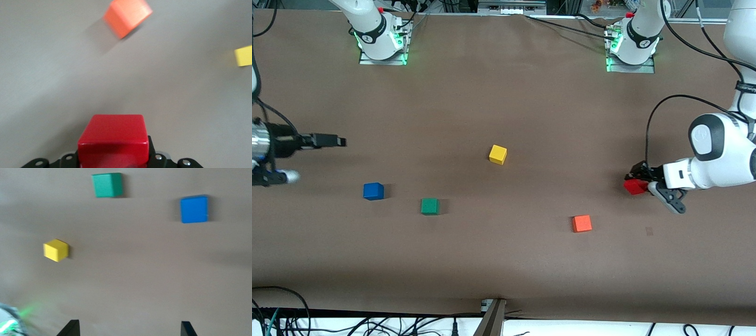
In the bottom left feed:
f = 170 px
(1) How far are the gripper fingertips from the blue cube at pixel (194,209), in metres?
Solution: 0.273 m
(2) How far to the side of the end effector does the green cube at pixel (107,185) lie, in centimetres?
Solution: Left by 6.7 cm
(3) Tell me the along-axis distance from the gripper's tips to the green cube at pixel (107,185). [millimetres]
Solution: 243 mm
